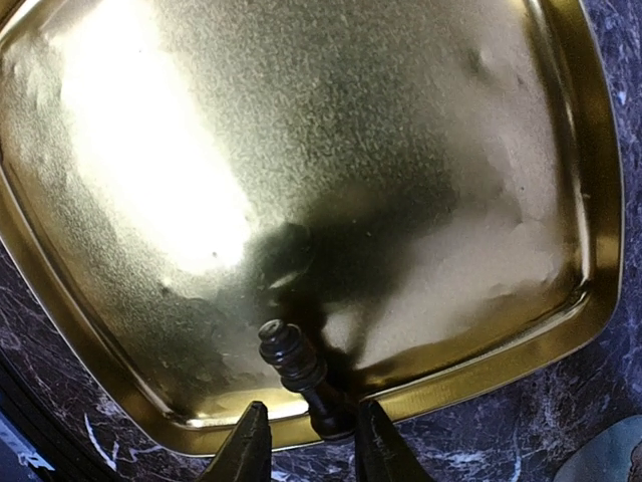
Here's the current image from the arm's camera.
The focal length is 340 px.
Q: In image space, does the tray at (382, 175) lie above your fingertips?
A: Yes.
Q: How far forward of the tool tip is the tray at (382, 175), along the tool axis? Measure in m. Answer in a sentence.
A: Along the tool axis, the tray at (382, 175) sits beyond the tool tip by 0.019 m.
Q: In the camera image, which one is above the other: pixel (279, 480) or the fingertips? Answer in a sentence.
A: In the camera image, the fingertips are above pixel (279, 480).
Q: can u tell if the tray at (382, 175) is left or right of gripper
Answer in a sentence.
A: In the photo, the tray at (382, 175) is found to the right of the gripper.
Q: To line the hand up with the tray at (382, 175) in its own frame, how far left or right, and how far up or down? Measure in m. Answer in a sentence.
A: It's 0.017 m right and 0.067 m up in the gripper's frame.
